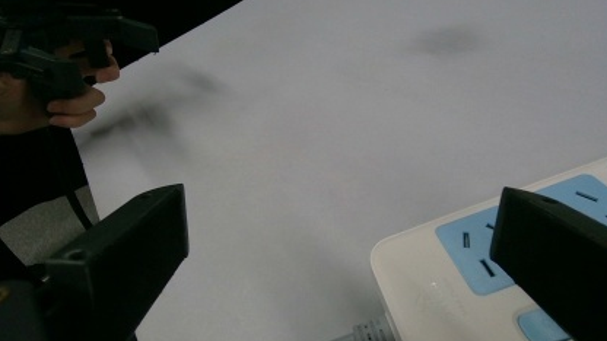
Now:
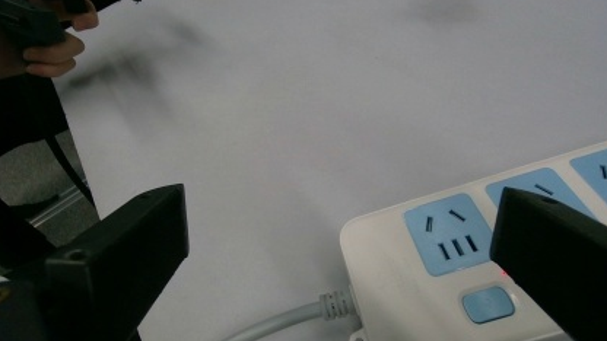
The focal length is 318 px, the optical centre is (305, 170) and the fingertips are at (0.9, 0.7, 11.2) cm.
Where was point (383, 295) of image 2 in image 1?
[425, 319]
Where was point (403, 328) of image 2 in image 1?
out of view
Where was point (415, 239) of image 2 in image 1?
[452, 257]
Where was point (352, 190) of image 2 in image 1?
[374, 215]
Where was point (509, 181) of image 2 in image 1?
[546, 190]
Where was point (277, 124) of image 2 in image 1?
[292, 158]
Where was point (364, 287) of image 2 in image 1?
[402, 312]
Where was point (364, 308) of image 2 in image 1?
[405, 333]
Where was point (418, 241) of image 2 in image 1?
[456, 258]
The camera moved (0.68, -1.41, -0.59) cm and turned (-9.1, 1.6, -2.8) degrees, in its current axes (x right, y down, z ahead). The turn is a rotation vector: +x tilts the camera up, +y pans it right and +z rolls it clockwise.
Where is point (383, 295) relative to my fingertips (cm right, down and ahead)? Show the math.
In image 1: (425, 319)
Lens distortion: small
Corrected for the turn = (425, 319) rotated by (9.1, -1.6, 2.8) degrees = (403, 265)
Parallax in y = 265 - 295 = -30 px
Pixels from centre = 265 - 170 = 95 px
Depth = (focal length · move down - pixels from centre · move ahead) / parallax = (318 · (-1.41) - 95 · (-0.59)) / (-30) = (-448.38 - (-56.05)) / (-30) = -392.33 / (-30) = 13.1 cm
Right of the camera = (x - centre x) · depth / focal length = (383 - 305) · 13.1 / 318 = 3.2 cm
Down from the camera = (y - centre y) · depth / focal length = (295 - 170) · 13.1 / 318 = 5.1 cm
Offset = (right, down, depth) - fingertips = (3.2, 5.1, 13.1) - (0.9, 0.7, 11.2) = (2.3, 4.4, 1.9) cm
Would the fingertips close on that exact spot? no
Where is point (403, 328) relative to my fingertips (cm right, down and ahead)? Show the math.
In image 1: out of view, so can't triangulate
Depth by eye ≈ 12.9 cm
Right of the camera = (x - centre x) · depth / focal length = (403 - 305) · 12.9 / 318 = 4.0 cm
Down from the camera = (y - centre y) · depth / focal length = (328 - 170) · 12.9 / 318 = 6.4 cm
Offset = (right, down, depth) - fingertips = (4.0, 6.4, 12.9) - (0.9, 0.7, 11.2) = (3.1, 5.7, 1.7) cm
Would the fingertips close on that exact spot? no
